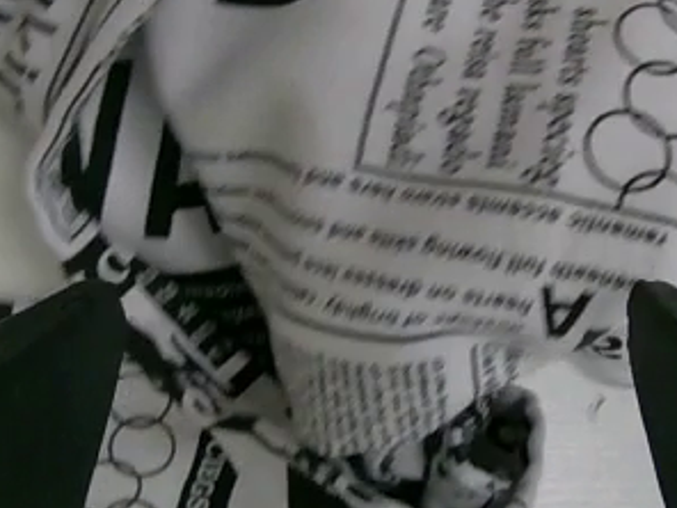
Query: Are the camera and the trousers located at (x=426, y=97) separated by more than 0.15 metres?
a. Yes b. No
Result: a. Yes
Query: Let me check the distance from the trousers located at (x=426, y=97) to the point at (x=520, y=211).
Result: 0.035 metres
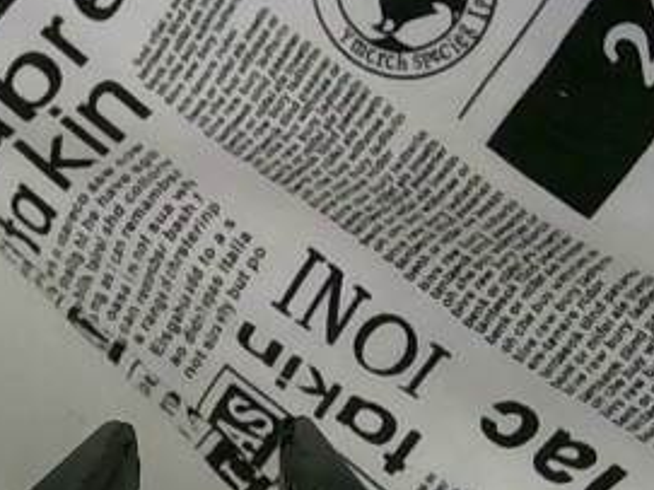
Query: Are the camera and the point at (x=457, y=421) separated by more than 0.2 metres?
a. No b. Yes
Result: b. Yes
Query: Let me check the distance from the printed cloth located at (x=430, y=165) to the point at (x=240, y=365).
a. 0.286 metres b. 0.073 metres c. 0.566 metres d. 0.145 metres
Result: b. 0.073 metres
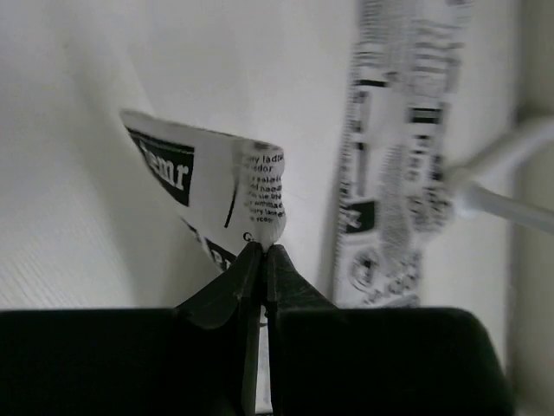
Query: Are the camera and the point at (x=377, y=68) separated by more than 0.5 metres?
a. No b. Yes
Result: a. No
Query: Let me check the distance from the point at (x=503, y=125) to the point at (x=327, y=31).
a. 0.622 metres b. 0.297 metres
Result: b. 0.297 metres
